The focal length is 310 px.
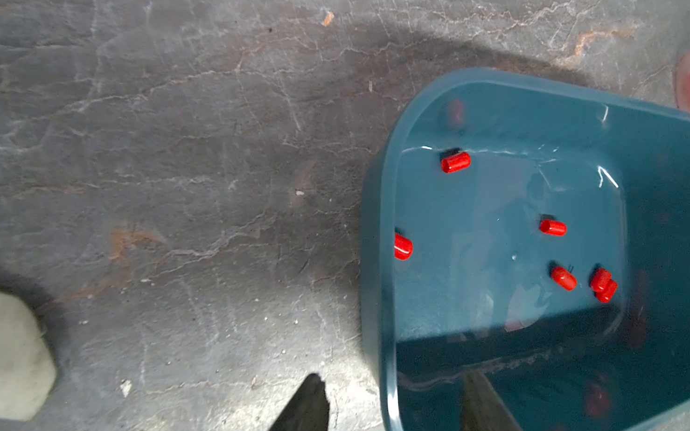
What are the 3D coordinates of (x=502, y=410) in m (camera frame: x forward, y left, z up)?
(0.071, -0.039, -0.045)

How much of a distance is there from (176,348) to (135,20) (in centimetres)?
13.7

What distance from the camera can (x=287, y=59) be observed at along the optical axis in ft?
0.545

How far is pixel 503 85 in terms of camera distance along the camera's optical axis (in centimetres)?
12.2

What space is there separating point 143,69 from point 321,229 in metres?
0.103

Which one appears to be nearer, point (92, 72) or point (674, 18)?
point (92, 72)

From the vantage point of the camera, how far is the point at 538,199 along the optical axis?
0.204 m

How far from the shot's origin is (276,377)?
16.2 cm

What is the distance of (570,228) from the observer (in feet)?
0.695

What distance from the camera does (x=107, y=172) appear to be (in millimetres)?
147

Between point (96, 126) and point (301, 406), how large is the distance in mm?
138

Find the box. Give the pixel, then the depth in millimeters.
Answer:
[673, 187], 190 millimeters

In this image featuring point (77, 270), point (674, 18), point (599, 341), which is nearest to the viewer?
point (77, 270)

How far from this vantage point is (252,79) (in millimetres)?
162

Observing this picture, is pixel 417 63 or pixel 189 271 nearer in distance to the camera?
pixel 189 271

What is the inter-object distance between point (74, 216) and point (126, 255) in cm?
2.3

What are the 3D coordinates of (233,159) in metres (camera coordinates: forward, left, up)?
(0.159, 0.052, 0.025)

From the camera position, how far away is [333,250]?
0.171 meters
